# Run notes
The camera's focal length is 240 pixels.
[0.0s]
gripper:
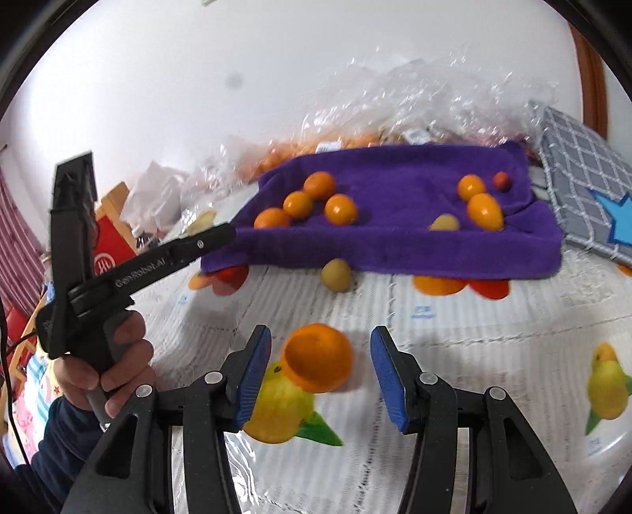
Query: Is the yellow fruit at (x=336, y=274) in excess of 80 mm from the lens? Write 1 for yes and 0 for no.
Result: 1
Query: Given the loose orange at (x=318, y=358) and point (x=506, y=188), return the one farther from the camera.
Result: point (x=506, y=188)
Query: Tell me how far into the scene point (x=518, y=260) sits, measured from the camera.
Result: approx. 137 mm
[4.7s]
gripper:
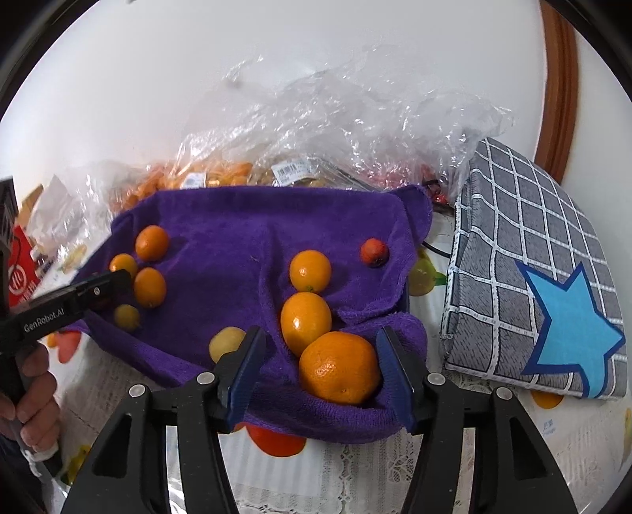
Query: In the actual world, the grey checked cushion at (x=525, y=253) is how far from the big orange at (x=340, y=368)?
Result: approx. 212 mm
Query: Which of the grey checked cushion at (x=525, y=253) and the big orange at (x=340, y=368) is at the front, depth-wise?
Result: the big orange
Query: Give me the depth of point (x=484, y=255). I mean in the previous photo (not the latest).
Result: approx. 149 mm
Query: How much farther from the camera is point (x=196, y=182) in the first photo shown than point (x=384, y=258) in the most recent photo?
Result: 194 mm
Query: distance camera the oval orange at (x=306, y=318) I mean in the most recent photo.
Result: approx. 141 mm
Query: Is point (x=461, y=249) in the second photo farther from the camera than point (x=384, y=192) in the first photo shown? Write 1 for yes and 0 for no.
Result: 0
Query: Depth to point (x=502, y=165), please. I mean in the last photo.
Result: approx. 223 mm
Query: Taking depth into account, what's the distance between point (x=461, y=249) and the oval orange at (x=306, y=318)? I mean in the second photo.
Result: approx. 146 mm
